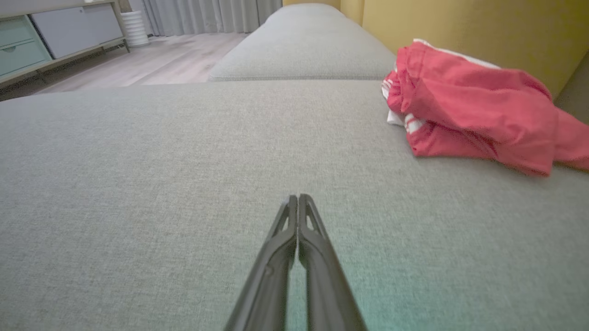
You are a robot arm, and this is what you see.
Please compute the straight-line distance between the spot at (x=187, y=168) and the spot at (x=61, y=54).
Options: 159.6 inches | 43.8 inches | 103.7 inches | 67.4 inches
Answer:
103.7 inches
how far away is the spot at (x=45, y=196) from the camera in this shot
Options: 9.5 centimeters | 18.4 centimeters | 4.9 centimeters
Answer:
18.4 centimeters
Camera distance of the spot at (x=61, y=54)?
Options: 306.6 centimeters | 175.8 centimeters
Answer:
175.8 centimeters
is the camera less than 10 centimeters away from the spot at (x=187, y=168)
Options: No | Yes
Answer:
No
